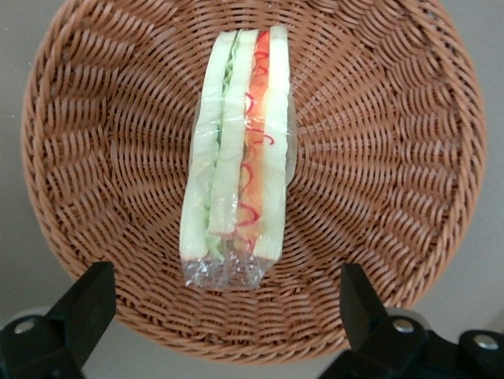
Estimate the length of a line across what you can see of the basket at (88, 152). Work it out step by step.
True size: about 28.9 cm
Edges: (22, 138), (485, 138)
Size in the image = 485 - 22 = 463 px
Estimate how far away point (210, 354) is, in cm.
27.1
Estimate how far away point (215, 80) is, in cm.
22.3
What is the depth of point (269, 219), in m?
0.179
